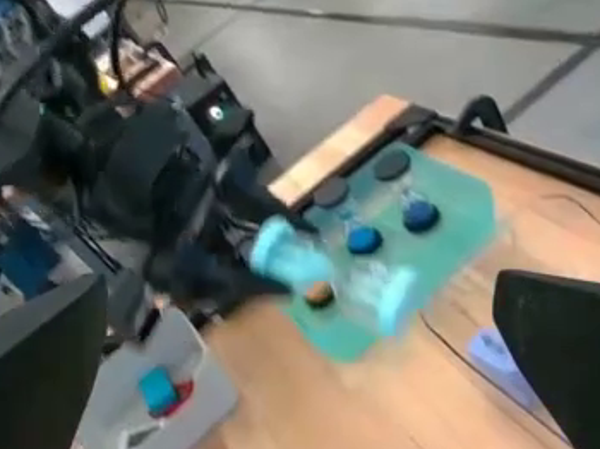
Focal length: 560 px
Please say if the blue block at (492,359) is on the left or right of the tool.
Right

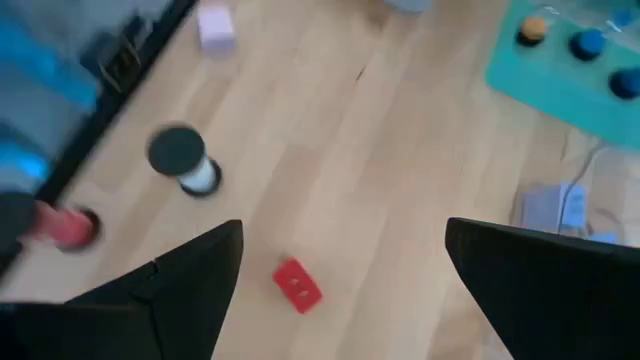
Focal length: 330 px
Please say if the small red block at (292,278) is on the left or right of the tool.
Left

